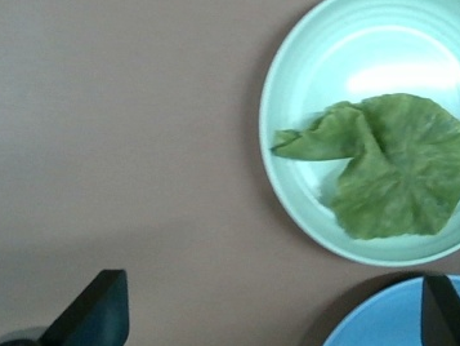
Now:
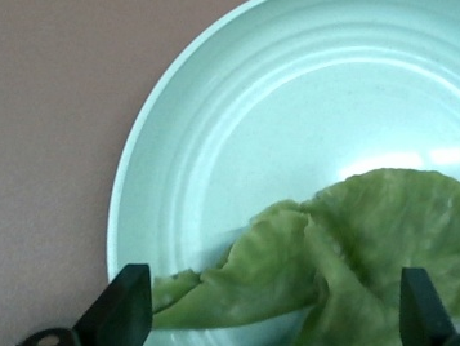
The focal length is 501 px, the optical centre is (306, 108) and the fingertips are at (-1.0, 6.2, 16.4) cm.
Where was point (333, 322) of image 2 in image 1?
[363, 166]
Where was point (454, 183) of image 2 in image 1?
[438, 107]
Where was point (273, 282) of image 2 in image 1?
[335, 142]
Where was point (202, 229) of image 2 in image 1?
[302, 109]
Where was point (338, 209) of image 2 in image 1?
[374, 110]
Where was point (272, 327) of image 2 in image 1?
[330, 164]
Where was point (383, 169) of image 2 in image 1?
[402, 94]
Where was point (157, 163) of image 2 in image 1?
[285, 71]
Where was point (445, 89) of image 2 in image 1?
[443, 51]
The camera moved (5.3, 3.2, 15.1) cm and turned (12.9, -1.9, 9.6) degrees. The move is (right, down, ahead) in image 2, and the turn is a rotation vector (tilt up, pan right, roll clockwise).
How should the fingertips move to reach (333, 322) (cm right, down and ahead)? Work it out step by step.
In image 1: (363, 166)
Lens distortion: small
With the camera's turn undone = (363, 166) rotated by (-12.9, 1.9, -9.6) degrees = (402, 273)
Disparity in x = 402 − 333 = 69 px
Pixels from centre = 402 − 306 = 96 px
Depth = (focal length × move right − pixels from centre × move ahead) ÷ disparity = (501 × 5.3 − 96 × 15.1) ÷ 69 = (2655.3 − 1449.6) ÷ 69 = 1205.7 ÷ 69 = 17.5 cm
Right of the camera = (x − centre x) × depth ÷ focal length = (333 − 306) × 17.5 ÷ 501 = 0.9 cm
Down from the camera = (y − centre y) × depth ÷ focal length = (322 − 108) × 17.5 ÷ 501 = 7.5 cm
From the fingertips = (right, down, depth) − fingertips = (0.9, 7.5, 17.5) − (-1.0, 6.2, 16.4) = (1.9, 1.3, 1.1) cm
Would the fingertips close on that exact spot? maybe
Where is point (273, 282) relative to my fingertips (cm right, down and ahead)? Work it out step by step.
In image 1: (335, 142)
Lens distortion: small
With the camera's turn undone = (335, 142) rotated by (-12.9, 1.9, -9.6) degrees = (368, 252)
Disparity in x = 368 − 273 = 95 px
Pixels from centre = 368 − 306 = 62 px
Depth = (focal length × move right − pixels from centre × move ahead) ÷ disparity = (501 × 5.3 − 62 × 15.1) ÷ 95 = (2655.3 − 936.2) ÷ 95 = 1719.1 ÷ 95 = 18.1 cm
Right of the camera = (x − centre x) × depth ÷ focal length = (273 − 306) × 18.1 ÷ 501 = -1.2 cm
Down from the camera = (y − centre y) × depth ÷ focal length = (282 − 108) × 18.1 ÷ 501 = 6.3 cm
From the fingertips = (right, down, depth) − fingertips = (-1.2, 6.3, 18.1) − (-1.0, 6.2, 16.4) = (-0.2, 0.1, 1.7) cm
Would the fingertips close on that exact spot? no
